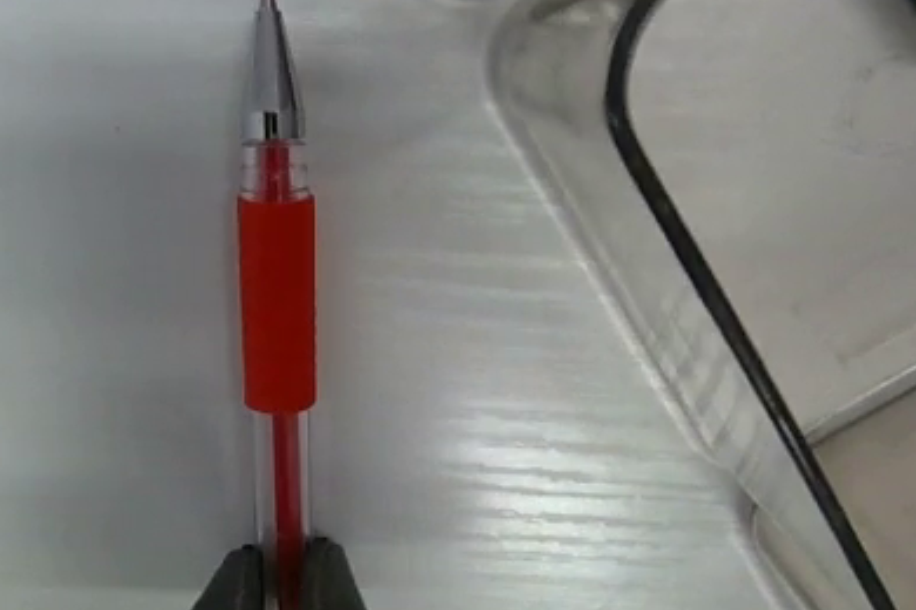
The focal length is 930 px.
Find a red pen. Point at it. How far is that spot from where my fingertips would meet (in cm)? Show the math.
Where the fingertips would meet: pixel (289, 565), depth ~ 14.9 cm
Red pen: pixel (278, 209), depth ~ 12.3 cm
Forward = object depth - fingertip depth = 12.3 - 14.9 = -2.6 cm
Right of the fingertips ~ -0.1 cm
Down from the fingertips ~ -5.0 cm
Straight-line distance = sqrt(forward**2 + right**2 + down**2) = sqrt((-2.6)**2 + (-0.1)**2 + (-5.0)**2) = 5.6 cm
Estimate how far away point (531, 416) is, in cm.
14.2
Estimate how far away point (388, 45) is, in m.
0.122
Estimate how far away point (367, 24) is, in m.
0.121
